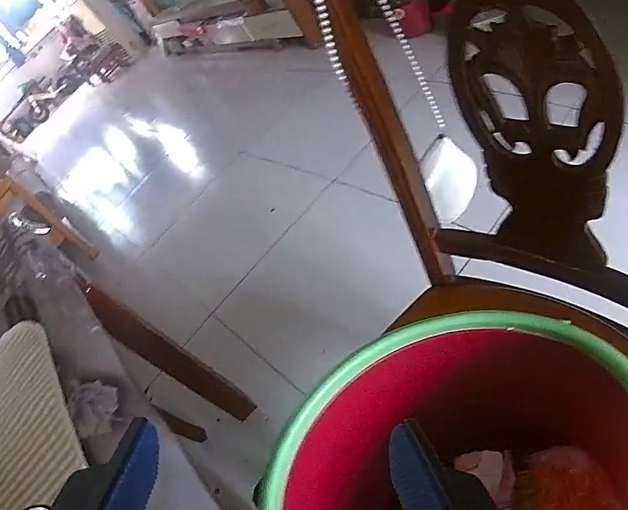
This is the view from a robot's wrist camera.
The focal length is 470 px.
[request] Is it the spot at pixel 330,34 or the spot at pixel 257,285 that's closer to the camera?
a. the spot at pixel 330,34
b. the spot at pixel 257,285
[reply] a. the spot at pixel 330,34
[request] Determine whether the spot at pixel 248,372 is positioned at a distance of less than 2 ft from the camera.
a. Yes
b. No
[reply] b. No
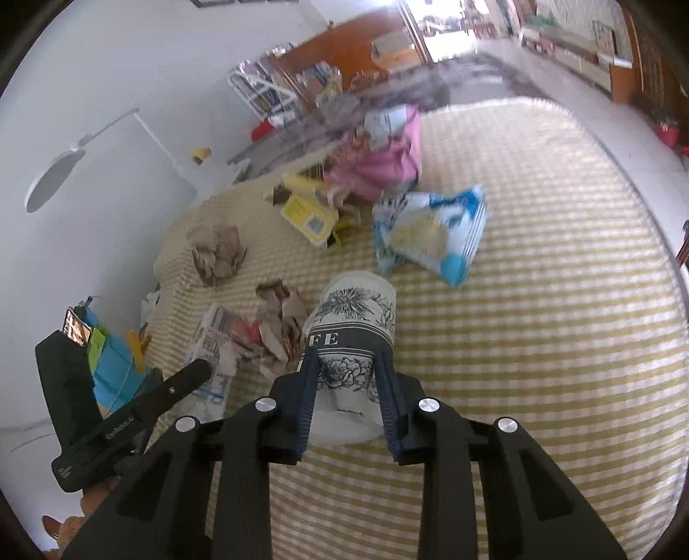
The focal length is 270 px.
[request] Is it the spot at pixel 285,175 or the spot at pixel 277,473 that's closer to the camera?
a. the spot at pixel 277,473
b. the spot at pixel 285,175
[reply] a. the spot at pixel 277,473
[request] Determine whether the spot at pixel 543,438 is positioned at a distance of less than 0.7 ft from the camera.
a. No
b. Yes
[reply] b. Yes
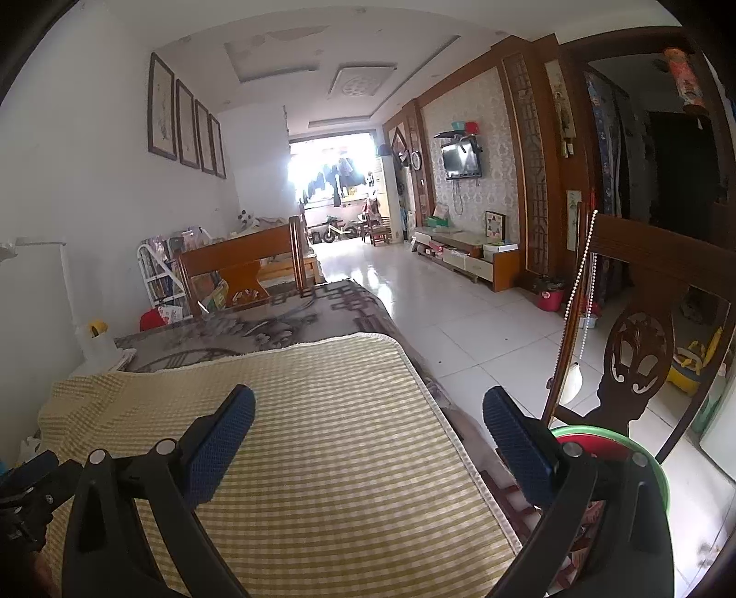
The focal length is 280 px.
[request] Is it the spot at pixel 554,338 or the spot at pixel 391,404 that's closer to the camera?
a. the spot at pixel 391,404
b. the spot at pixel 554,338
[reply] a. the spot at pixel 391,404
[request] Determine whether the spot at pixel 412,371 is positioned at a distance of less than 1.9 ft from the camera.
a. Yes
b. No
[reply] a. Yes
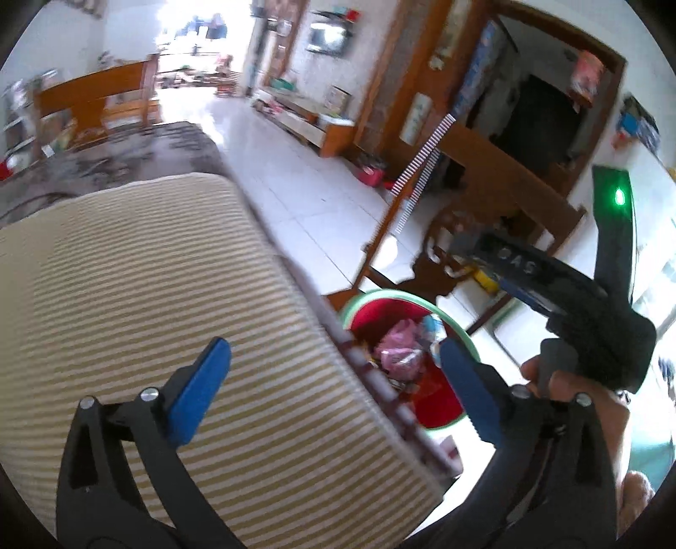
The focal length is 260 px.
[request] Is it the spot at pixel 270,335 or the spot at pixel 535,159 that's closer to the camera?
a. the spot at pixel 535,159
b. the spot at pixel 270,335
[reply] b. the spot at pixel 270,335
[request] Determine whether the spot at pixel 272,68 is positioned at a distance of less than 5 ft from the camera.
a. No
b. Yes
[reply] a. No
